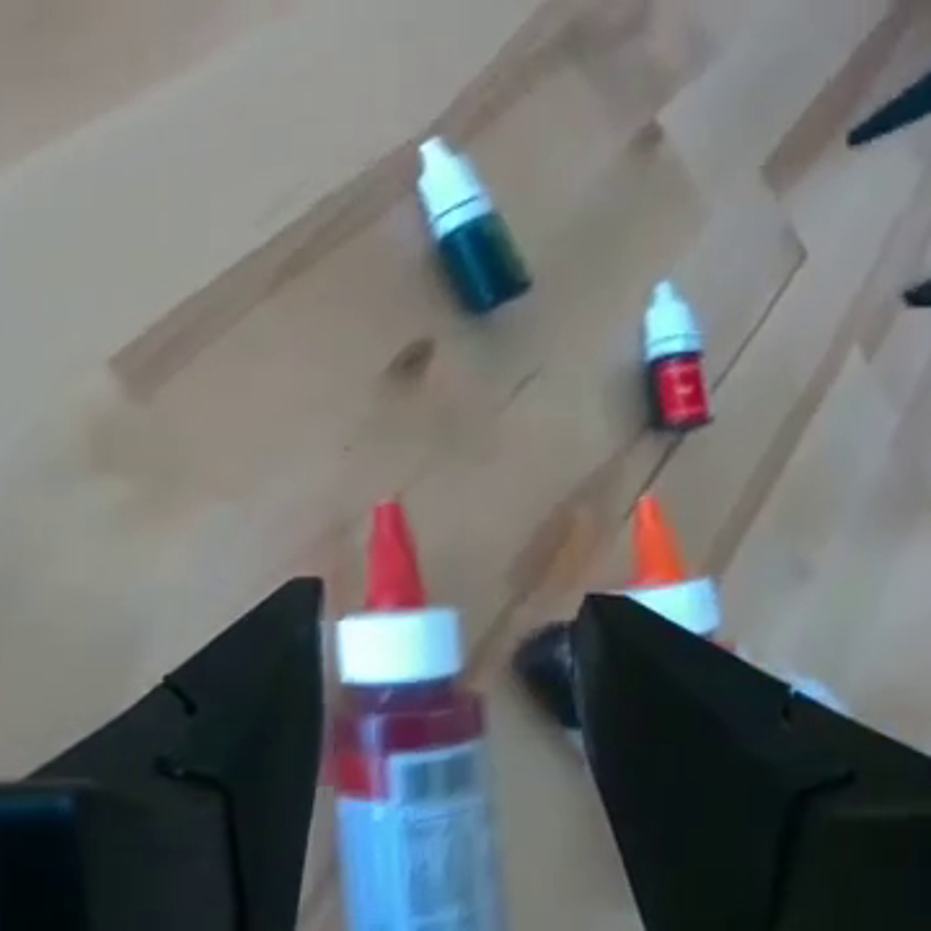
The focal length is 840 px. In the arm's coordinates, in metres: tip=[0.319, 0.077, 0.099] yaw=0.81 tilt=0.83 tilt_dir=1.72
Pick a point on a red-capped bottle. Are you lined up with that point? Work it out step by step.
Red-capped bottle: pixel (389, 699)
Going straight down, the gripper lands at: (213, 657)
Offset right in the picture ≈ 0.029 m
Offset up in the picture ≈ -0.008 m
Picture right, in the arm's axes = (cos(yaw), sin(yaw)) = (cos(0.81), sin(0.81)) = (0.689, 0.724)
Picture up, in the arm's axes = (-sin(yaw), cos(yaw)) = (-0.724, 0.689)
Move = offset right × picture right + offset up × picture up = 0.029 × (0.689, 0.724) + (-0.008) × (-0.724, 0.689) = (0.026, 0.015) m
Target = tip + move = (0.319, 0.077) + (0.026, 0.015) = (0.345, 0.092) m
Length of the move = √(0.026² + 0.015²) = 0.030 m
Lined up (within 0.02 m)? 0.030 ≥ 0.02, so no
